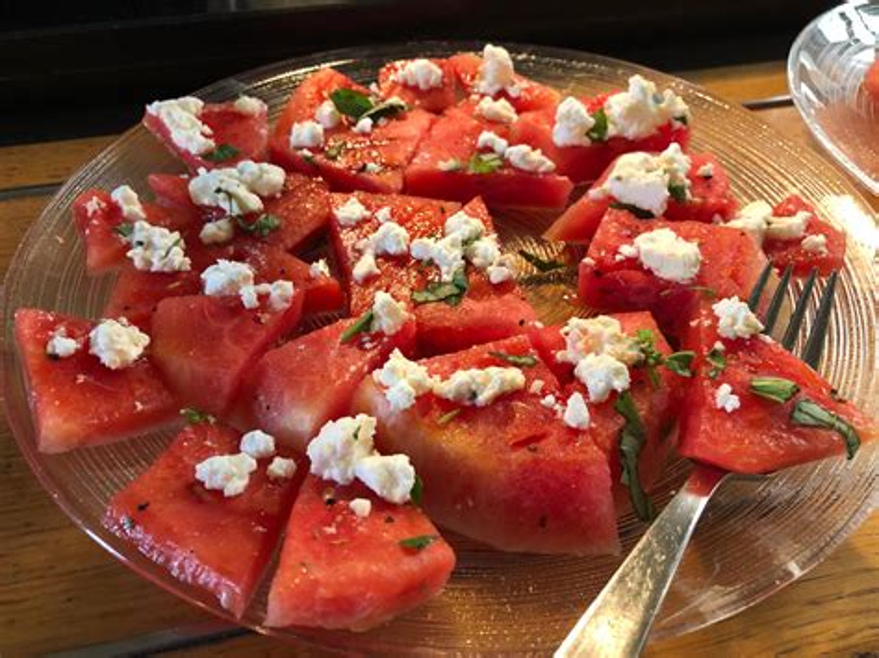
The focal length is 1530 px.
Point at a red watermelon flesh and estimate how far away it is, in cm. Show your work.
Location: (501, 462)
Edge pixels: (366, 379), (618, 542)
Apparent size = √((618 - 366)² + (542 - 379)²) = 300 px
Real size ≈ 9.7 cm
Depth = focal length × real size / apparent size = 1530 × 9.7 / 300 = 49.5 cm
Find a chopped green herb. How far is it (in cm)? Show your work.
Location: (631, 455)
Edge pixels: (624, 392), (642, 519)
Apparent size = √((642 - 624)² + (519 - 392)²) = 128 px
Real size ≈ 4.3 cm
Depth = focal length × real size / apparent size = 1530 × 4.3 / 128 = 51.4 cm
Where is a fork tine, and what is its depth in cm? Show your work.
Location: (820, 325)
Edge pixels: (809, 366), (837, 271)
Apparent size = √((837 - 809)² + (366 - 271)²) = 99 px
Real size ≈ 3.6 cm
Depth = focal length × real size / apparent size = 1530 × 3.6 / 99 = 55.6 cm
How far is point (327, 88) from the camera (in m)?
0.658
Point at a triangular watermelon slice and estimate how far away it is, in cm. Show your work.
Location: (204, 518)
Edge pixels: (136, 479), (271, 555)
Apparent size = √((271 - 136)² + (555 - 479)²) = 155 px
Real size ≈ 4.8 cm
Depth = focal length × real size / apparent size = 1530 × 4.8 / 155 = 47.4 cm
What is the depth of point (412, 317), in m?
0.549
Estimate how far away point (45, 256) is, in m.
0.571
